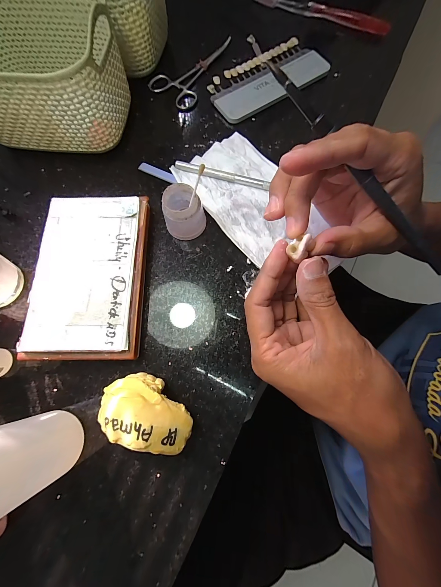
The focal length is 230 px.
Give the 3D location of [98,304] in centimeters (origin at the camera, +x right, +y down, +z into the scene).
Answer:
(-10.3, 0.9, 19.7)

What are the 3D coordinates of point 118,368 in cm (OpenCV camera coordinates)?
(-8.8, 6.5, 20.3)

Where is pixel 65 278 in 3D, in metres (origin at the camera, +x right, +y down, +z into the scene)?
(-0.135, -0.013, 0.203)

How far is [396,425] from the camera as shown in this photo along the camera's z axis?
121mm

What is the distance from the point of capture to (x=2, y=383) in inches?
7.95

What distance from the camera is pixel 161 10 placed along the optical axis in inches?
10.83

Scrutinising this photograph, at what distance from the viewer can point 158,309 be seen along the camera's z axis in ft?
0.709

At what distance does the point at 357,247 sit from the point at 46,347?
23.9cm

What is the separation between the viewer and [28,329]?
0.631 ft

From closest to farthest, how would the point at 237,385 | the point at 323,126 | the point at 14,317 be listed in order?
the point at 323,126, the point at 237,385, the point at 14,317

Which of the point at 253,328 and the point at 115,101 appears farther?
the point at 115,101

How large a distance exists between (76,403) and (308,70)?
439 millimetres

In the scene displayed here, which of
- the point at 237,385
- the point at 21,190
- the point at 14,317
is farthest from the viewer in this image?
the point at 21,190

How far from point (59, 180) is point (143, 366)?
22.6 centimetres

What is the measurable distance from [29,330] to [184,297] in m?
0.129

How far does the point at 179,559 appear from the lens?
164mm

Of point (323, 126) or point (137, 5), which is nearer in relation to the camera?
point (323, 126)

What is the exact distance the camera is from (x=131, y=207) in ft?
0.730

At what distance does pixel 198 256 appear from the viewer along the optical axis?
231 millimetres

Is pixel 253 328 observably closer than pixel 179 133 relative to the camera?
Yes

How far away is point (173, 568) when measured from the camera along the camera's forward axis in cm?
16.3

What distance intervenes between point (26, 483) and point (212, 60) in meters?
0.457

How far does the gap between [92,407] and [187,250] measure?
6.30 inches
